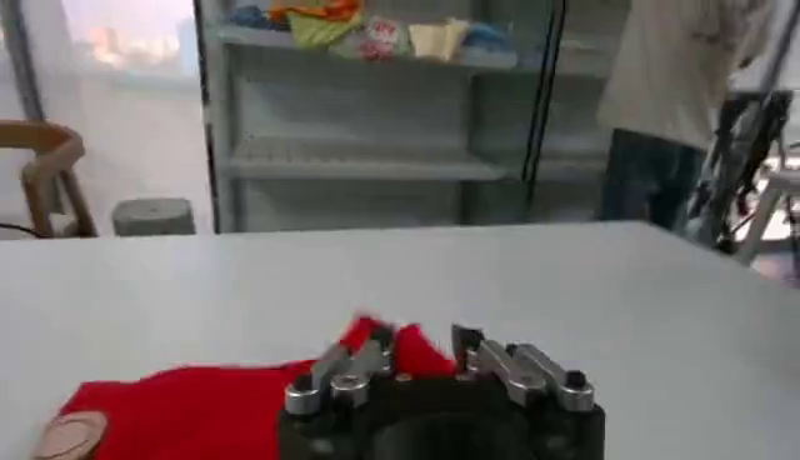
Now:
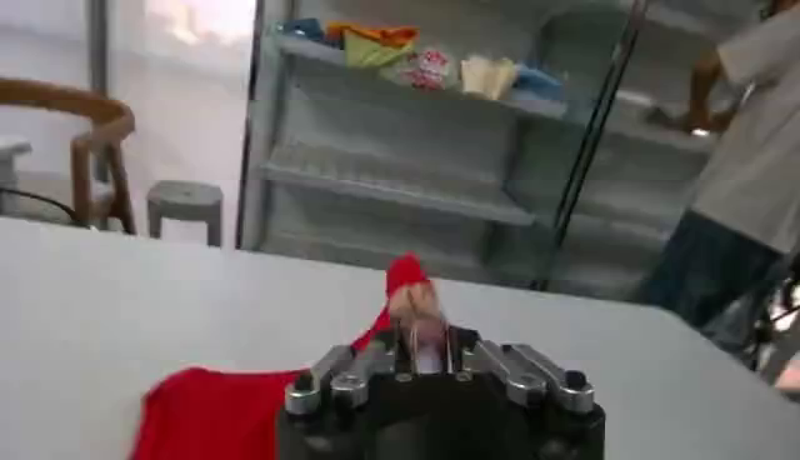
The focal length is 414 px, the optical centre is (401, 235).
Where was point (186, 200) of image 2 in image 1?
[154, 216]
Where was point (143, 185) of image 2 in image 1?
[104, 208]
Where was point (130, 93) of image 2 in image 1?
[70, 118]
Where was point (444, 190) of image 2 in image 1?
[413, 159]
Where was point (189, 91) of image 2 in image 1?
[134, 104]
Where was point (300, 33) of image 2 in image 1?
[242, 22]
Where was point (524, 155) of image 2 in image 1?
[483, 113]
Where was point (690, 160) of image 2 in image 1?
hidden
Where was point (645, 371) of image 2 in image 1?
[637, 274]
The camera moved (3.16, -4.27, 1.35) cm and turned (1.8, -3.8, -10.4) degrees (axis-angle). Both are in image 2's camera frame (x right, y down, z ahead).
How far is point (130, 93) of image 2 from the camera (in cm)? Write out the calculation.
In image 1: (70, 118)
Lens distortion: small
Corrected for the turn = (70, 118) rotated by (-1.8, 3.8, 10.4) degrees = (139, 85)
Parallax in x = 139 - 130 = 9 px, too small to triangulate
Estimated depth ≈ 161.1 cm
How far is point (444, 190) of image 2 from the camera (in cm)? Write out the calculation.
In image 1: (413, 159)
Lens distortion: small
Corrected for the turn = (413, 159) rotated by (-1.8, 3.8, 10.4) degrees = (453, 178)
Parallax in y = 178 - 190 = -12 px
Pixels from centre = 178 - 235 = -57 px
Depth = (focal length * move down - pixels from centre * move ahead) / parallax = (414 * (-4.27) - (-57) * 1.35) / (-12) = (-1767.78 - (-76.95)) / (-12) = -1690.83 / (-12) = 140.9 cm
